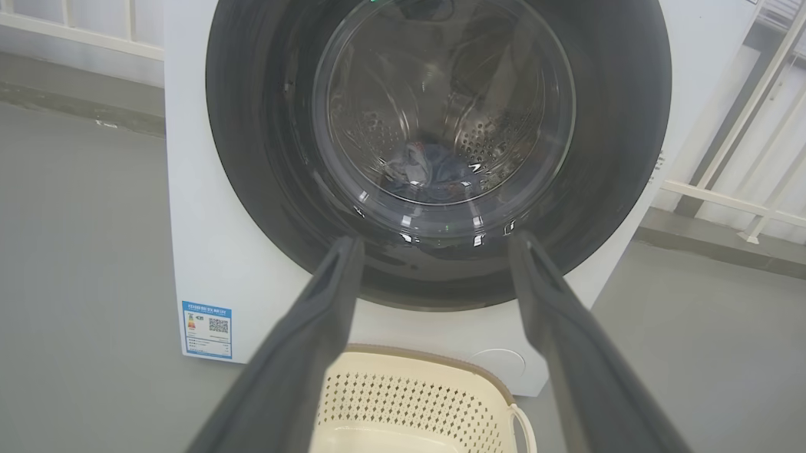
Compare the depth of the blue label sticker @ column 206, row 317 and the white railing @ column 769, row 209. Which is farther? white railing
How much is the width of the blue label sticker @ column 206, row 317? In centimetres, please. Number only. 6.8
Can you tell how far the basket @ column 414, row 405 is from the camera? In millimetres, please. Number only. 562
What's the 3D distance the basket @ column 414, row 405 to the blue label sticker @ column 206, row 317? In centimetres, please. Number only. 32.7
